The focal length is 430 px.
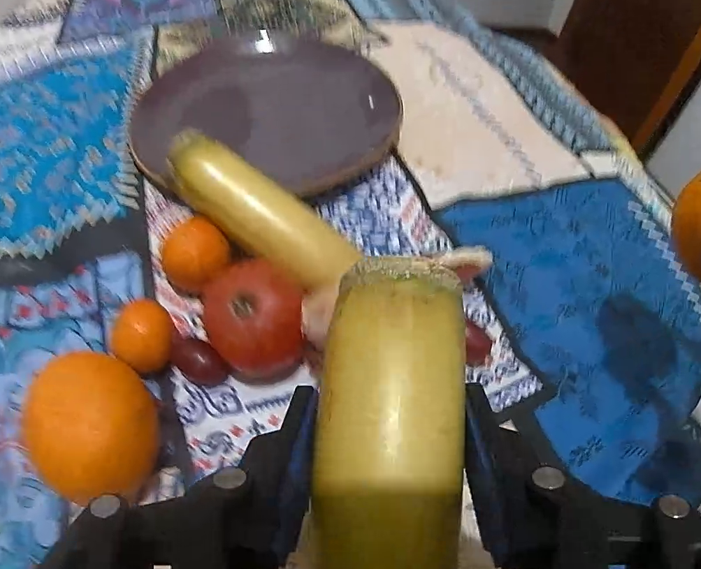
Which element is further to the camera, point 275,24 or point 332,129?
point 275,24

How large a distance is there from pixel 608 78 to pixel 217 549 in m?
2.238

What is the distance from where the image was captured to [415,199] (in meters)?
0.260

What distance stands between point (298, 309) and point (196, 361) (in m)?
0.054

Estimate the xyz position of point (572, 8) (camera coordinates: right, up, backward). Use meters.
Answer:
(1.084, 1.418, -1.631)

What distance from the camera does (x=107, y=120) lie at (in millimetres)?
267

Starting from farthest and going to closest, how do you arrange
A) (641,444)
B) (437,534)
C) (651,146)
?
(651,146) > (641,444) > (437,534)

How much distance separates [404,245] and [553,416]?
0.400ft

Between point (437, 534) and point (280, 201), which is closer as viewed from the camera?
point (437, 534)

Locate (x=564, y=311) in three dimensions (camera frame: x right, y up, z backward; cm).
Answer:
(12.5, -1.6, -23.1)

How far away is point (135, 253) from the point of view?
21.6 cm

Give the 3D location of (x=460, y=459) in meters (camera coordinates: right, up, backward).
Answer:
(0.026, -0.042, -0.095)

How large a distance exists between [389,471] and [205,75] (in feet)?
1.057

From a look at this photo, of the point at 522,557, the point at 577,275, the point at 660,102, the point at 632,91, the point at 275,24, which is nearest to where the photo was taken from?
the point at 522,557

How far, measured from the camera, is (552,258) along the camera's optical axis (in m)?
0.256

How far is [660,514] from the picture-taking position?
56 mm

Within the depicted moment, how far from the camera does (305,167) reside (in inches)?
10.23

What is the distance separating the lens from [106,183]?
0.235 metres

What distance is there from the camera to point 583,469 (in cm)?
16.6

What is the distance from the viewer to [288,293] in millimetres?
176

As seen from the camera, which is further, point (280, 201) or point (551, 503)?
point (280, 201)

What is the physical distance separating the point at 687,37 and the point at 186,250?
6.622ft
